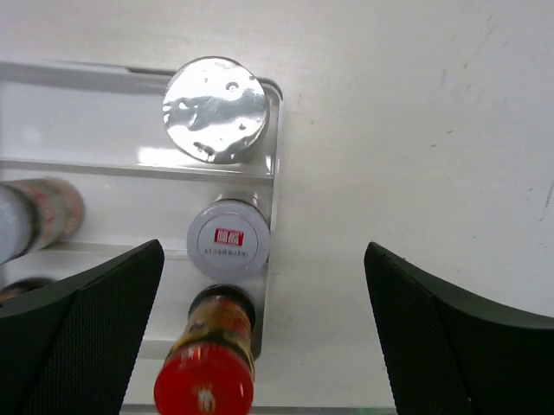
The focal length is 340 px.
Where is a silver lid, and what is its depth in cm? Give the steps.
Location: (214, 108)
Edge pixels: (171, 79), (256, 139)
Apparent size = √((256 - 171)² + (139 - 79)²) = 104 px
True size ≈ 5.8 cm
Distance from the camera = focal length · true size / apparent size = 340 · 5.8 / 104 = 19.0 cm
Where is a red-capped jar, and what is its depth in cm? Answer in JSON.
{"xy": [206, 373], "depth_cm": 21.9}
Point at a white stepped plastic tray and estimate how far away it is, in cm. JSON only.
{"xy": [83, 124], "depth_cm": 32.8}
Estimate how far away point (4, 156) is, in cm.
32.6
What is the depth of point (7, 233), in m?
0.242
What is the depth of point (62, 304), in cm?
8.1
